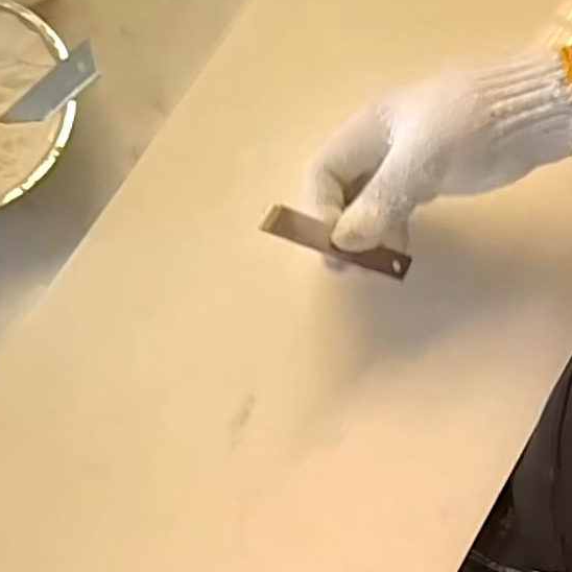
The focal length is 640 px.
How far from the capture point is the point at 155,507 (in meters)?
0.369

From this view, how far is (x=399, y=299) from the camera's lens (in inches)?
15.74

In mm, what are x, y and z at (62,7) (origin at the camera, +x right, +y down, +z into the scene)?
(-157, -192, 485)

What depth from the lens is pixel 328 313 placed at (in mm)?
397

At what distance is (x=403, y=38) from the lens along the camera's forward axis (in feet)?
1.544

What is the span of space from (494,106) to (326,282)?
0.135 meters

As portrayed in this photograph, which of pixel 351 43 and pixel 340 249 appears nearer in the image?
pixel 340 249

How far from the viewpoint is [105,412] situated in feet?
1.242

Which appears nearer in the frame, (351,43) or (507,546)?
(507,546)

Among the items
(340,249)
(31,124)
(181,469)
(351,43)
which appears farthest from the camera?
(351,43)

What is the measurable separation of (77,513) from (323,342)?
0.176 metres

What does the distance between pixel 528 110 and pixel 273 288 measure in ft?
0.555

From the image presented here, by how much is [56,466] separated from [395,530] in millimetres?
204

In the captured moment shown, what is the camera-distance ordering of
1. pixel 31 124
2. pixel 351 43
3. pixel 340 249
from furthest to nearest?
pixel 351 43 → pixel 31 124 → pixel 340 249

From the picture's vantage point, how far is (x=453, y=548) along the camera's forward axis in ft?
1.192

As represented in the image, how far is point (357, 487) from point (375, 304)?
113mm

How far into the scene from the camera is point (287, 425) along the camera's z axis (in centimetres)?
39.0

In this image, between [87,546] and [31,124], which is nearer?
[87,546]

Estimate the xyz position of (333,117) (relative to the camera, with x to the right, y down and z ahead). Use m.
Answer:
(0.032, -0.111, 0.453)

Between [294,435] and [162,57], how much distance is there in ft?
0.881

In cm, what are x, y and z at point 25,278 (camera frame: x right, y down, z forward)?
(-16.6, -0.3, 41.6)

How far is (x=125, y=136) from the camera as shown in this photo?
1.470 feet

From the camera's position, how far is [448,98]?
1.066 feet
